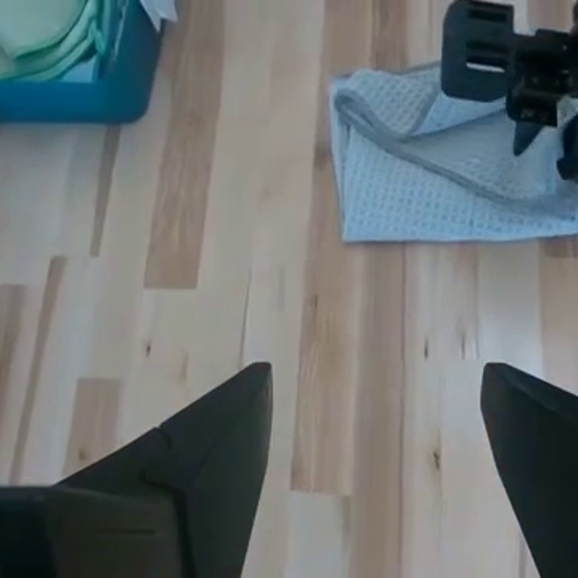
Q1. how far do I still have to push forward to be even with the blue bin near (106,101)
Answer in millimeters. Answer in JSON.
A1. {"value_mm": 362}

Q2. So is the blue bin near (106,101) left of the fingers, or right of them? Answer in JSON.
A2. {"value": "left"}

